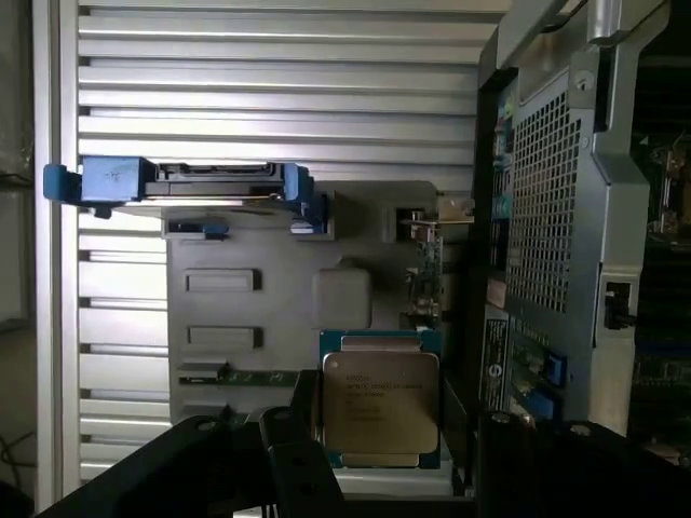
Work out how far the surface at (38,59) is from the camera's viewpoint.
A: 0.686 meters B: 0.087 meters C: 0.344 meters D: 0.173 meters

C

Work out how far the surface at (349,367) is from the camera's viewpoint.
A: 0.208 meters B: 0.090 meters C: 0.318 meters D: 0.137 meters

D

Work out how far the surface at (160,84) is from the camera's viewpoint.
A: 1.372 meters B: 0.547 meters C: 0.866 meters D: 0.345 meters

D

Work out how far the surface at (300,155) is from the camera's viewpoint.
A: 0.344 meters B: 0.162 meters

A

Work out how far the surface at (49,231) is from the camera's viewpoint.
A: 0.354 meters B: 0.744 meters

A

